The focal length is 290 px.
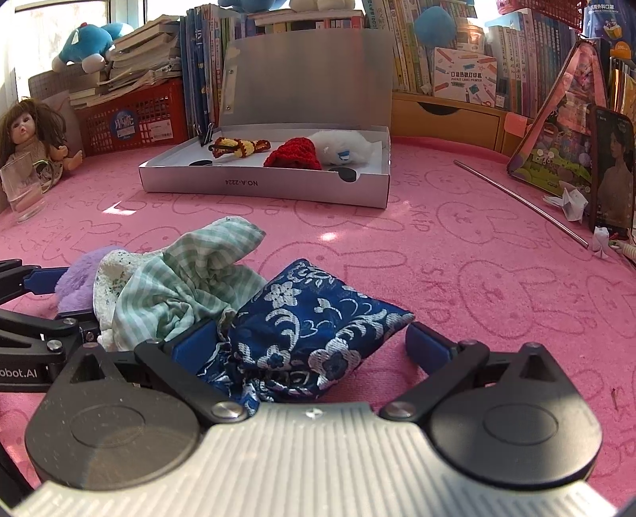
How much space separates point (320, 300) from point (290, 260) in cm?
9.4

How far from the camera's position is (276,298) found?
127 mm

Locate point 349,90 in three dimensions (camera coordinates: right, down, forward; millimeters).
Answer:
(58, -271, 441)

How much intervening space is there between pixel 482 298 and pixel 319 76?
1.455ft

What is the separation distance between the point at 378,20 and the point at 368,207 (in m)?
0.419

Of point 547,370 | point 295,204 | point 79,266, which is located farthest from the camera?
point 295,204

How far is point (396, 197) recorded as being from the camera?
0.990 ft

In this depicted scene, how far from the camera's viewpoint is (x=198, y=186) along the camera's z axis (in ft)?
1.011

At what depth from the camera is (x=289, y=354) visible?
105mm

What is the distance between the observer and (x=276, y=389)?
103 mm

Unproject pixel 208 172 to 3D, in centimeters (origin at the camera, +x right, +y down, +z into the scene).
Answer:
(-11.4, -8.5, 29.5)

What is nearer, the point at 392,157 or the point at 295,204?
the point at 295,204

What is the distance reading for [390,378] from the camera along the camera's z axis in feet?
0.447

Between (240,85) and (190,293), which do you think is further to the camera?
(240,85)

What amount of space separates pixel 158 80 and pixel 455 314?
57.7 centimetres

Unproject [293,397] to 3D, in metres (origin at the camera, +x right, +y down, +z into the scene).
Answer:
(-0.008, 0.055, 0.103)

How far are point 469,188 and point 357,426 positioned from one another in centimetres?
35.0

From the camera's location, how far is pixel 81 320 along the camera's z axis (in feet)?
0.364

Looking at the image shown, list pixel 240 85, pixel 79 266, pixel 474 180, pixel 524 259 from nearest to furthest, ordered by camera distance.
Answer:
pixel 79 266 < pixel 524 259 < pixel 474 180 < pixel 240 85

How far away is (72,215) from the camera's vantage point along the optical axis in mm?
301

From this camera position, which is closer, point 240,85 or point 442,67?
point 442,67

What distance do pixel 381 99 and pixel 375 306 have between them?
16.63 inches

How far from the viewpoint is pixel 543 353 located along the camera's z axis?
0.224ft
